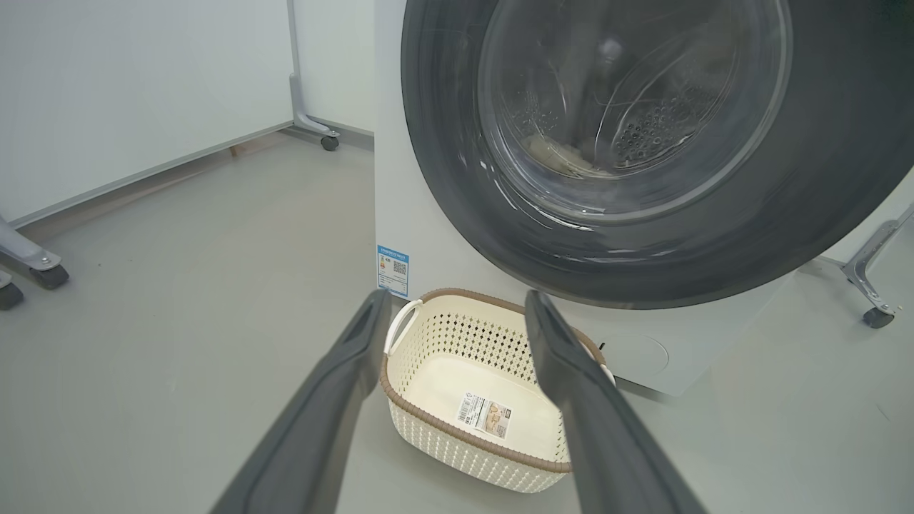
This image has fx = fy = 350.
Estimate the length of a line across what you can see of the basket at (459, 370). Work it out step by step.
Real span ≈ 27.7 cm
Endpoints: (431, 292), (502, 487)
Span in the image = √((502 - 431)² + (487 - 292)²) = 208 px
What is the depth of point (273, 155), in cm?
122.5
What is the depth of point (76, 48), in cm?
68.9
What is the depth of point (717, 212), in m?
0.380
